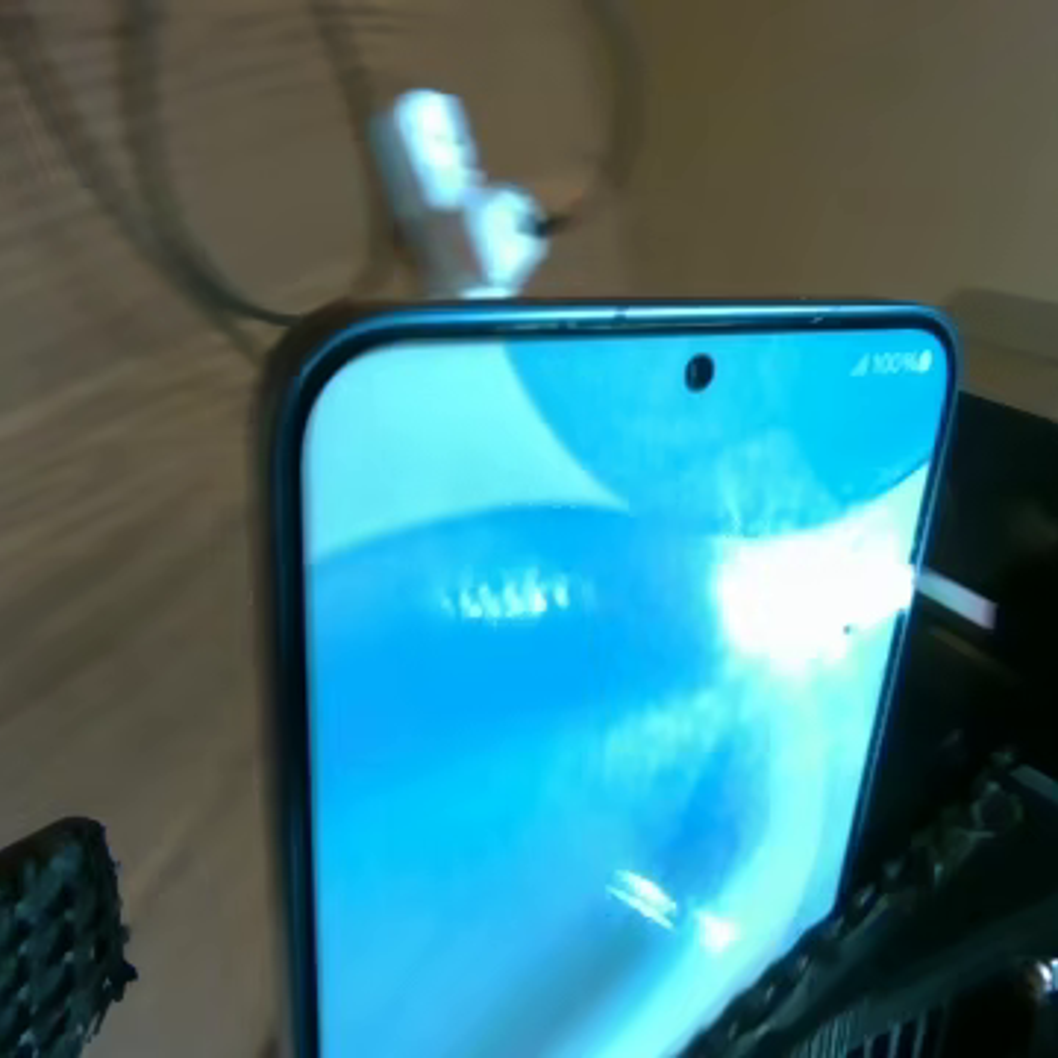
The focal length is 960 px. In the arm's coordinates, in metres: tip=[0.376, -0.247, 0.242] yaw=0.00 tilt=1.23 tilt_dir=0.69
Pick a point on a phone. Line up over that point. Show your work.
Phone: pixel (598, 489)
Where the gripper would land: (574, 868)
Error right in the image ≈ -0.020 m (measured in the arm's xy plane; from this camera angle, the point appears right of the landing spot)
Error up in the image ≈ 0.033 m
Image right, in the arm's axes = (cos(yaw), sin(yaw)) = (cos(0.00), sin(0.00)) = (1.000, 0.000)
Image up, in the arm's axes = (-sin(yaw), cos(yaw)) = (0.000, 1.000)
Move = error right × image right + error up × image up = -0.020 × (1.000, 0.000) + 0.033 × (0.000, 1.000) = (-0.020, 0.033) m
Goal = tip + move = (0.376, -0.247) + (-0.020, 0.033) = (0.356, -0.214) m
Length of the move = √((-0.020)² + 0.033²) = 0.039 m
Lined up to begin with (within 0.02 m)? 0.039 ≥ 0.02, so no
